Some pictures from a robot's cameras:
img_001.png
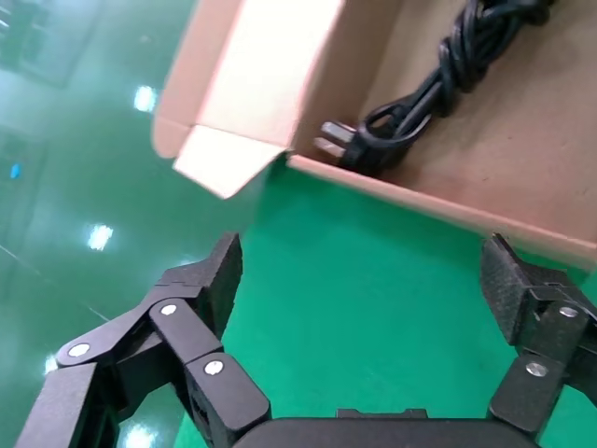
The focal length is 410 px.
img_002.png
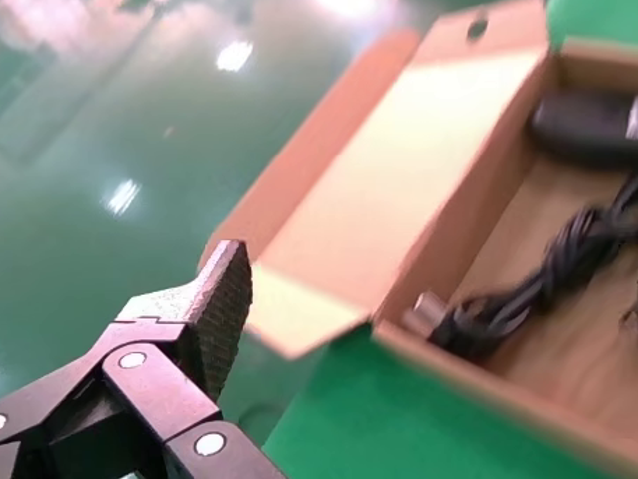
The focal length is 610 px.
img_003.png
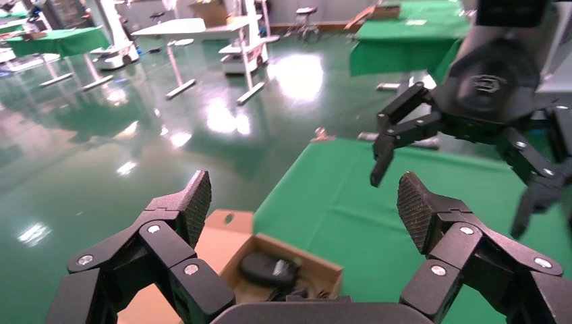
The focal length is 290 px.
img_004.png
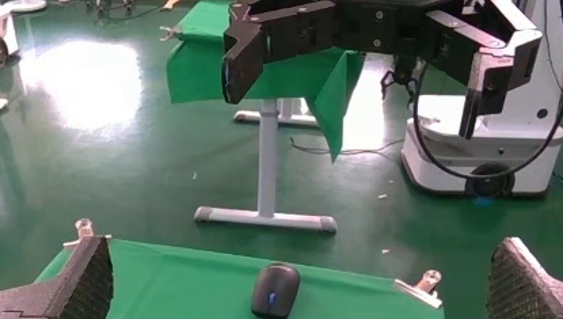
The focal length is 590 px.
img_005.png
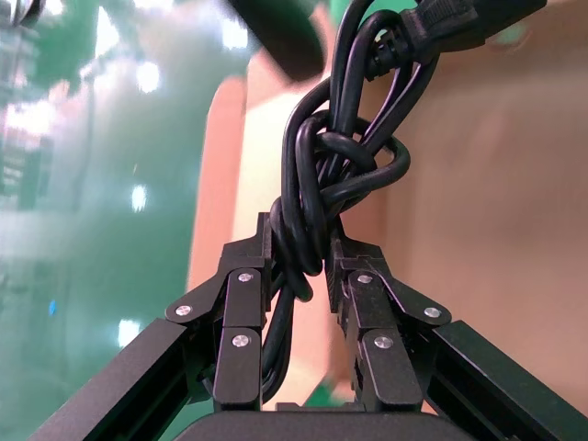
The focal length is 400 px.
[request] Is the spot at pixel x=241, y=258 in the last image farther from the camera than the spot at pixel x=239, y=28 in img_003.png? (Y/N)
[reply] N
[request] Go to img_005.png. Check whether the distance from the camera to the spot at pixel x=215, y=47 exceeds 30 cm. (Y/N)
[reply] Y
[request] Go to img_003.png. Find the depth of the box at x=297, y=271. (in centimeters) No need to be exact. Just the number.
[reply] 52
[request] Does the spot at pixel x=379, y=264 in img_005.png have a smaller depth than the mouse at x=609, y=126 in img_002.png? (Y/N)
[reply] Y
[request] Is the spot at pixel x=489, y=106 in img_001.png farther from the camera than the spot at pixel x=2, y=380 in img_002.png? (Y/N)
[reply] N
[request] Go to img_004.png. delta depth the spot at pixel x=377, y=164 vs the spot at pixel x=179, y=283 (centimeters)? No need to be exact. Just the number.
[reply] 175
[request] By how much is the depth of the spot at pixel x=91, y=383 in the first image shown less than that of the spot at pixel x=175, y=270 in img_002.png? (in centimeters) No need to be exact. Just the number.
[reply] 147
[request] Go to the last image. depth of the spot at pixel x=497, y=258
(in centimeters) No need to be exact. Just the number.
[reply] 26
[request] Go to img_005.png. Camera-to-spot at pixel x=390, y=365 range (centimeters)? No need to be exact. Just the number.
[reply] 9
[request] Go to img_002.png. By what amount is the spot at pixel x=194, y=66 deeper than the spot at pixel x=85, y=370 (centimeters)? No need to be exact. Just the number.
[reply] 191
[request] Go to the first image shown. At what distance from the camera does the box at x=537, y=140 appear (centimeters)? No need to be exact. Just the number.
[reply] 22
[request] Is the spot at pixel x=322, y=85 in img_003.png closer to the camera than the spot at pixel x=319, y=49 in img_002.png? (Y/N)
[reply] N
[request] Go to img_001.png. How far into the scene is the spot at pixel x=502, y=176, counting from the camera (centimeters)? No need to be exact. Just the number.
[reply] 23
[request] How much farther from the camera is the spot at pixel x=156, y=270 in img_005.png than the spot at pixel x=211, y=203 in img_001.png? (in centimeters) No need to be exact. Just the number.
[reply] 12
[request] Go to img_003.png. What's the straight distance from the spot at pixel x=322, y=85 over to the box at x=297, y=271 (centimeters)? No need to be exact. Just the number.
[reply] 257
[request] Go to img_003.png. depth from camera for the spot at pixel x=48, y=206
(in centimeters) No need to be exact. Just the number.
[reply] 182
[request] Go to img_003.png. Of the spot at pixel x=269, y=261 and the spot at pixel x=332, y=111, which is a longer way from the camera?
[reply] spot at pixel x=332, y=111
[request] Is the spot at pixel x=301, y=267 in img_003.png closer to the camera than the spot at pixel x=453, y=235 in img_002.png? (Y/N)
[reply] N
